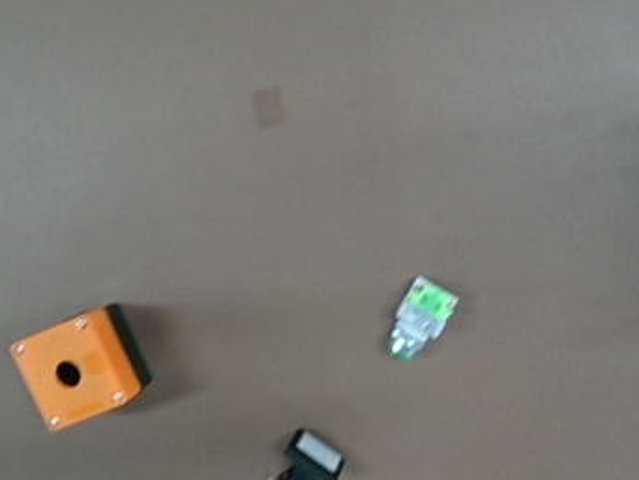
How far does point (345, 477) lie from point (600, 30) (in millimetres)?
418

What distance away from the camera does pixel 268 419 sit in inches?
24.53

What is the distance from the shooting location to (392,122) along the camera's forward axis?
590 millimetres

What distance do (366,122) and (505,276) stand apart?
0.549 ft

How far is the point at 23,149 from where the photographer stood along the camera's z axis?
62.7 centimetres

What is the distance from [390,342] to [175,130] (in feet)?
0.807

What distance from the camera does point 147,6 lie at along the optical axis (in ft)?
1.983

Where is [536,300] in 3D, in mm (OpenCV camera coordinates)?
(179, 50, 589)

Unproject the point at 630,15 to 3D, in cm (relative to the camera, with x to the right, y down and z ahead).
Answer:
(23.7, -17.0, 56.4)

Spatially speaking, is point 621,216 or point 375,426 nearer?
point 621,216

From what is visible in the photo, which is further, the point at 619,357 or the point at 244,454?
the point at 244,454

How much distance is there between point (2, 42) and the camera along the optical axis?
621 mm

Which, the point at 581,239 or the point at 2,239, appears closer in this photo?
the point at 581,239

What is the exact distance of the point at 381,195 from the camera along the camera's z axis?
0.596 m

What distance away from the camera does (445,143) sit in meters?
0.587

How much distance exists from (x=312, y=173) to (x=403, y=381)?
0.190m

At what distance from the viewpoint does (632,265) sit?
22.76 inches

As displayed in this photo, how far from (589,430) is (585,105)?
266 mm

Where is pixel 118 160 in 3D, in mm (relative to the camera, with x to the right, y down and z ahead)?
(-165, -64, 618)

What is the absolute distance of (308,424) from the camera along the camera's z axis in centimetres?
62.0

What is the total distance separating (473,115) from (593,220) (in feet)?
0.418
